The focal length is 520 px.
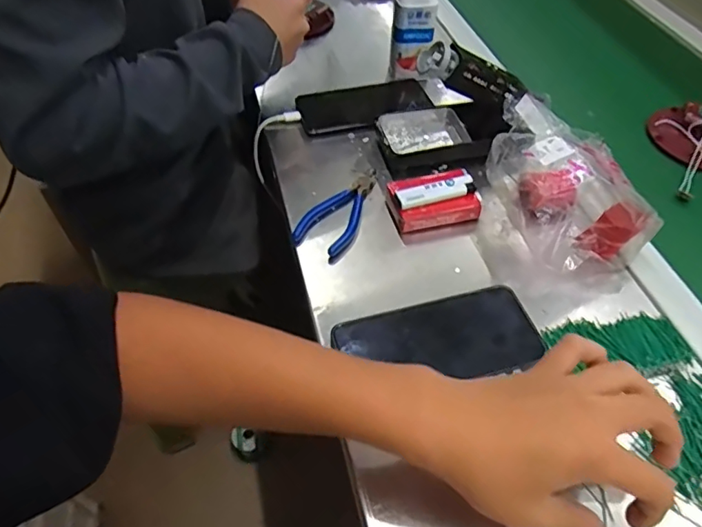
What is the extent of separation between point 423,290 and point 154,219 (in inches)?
15.65

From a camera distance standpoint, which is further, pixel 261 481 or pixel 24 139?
pixel 261 481

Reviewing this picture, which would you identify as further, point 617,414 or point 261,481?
point 261,481

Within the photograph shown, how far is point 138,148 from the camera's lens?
503mm

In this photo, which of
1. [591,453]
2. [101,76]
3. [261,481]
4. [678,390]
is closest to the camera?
[591,453]

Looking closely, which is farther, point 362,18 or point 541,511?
point 362,18

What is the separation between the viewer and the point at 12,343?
0.277 meters

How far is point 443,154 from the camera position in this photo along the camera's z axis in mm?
577

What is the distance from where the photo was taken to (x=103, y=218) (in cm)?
68.4

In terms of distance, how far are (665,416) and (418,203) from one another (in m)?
0.267

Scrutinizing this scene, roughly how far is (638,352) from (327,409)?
27.4 cm

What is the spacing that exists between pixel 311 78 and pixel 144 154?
0.297 meters

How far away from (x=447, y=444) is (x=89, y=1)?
17.67 inches

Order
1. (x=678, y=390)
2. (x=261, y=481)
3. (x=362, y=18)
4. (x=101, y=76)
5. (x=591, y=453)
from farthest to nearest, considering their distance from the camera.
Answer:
(x=261, y=481) > (x=362, y=18) > (x=101, y=76) > (x=678, y=390) > (x=591, y=453)

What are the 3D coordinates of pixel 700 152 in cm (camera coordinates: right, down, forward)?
(39.1, -12.5, 58.7)

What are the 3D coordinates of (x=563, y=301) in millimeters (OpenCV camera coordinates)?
(190, 34, 470)

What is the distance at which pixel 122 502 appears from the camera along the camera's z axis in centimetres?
101.6

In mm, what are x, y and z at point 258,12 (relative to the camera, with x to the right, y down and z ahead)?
(-103, -279, 584)

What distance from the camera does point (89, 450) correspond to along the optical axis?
30.1cm

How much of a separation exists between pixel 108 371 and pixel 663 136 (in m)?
0.639

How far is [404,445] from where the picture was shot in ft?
0.975

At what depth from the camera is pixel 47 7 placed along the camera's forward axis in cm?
42.9

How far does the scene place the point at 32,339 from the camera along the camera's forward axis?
0.944ft
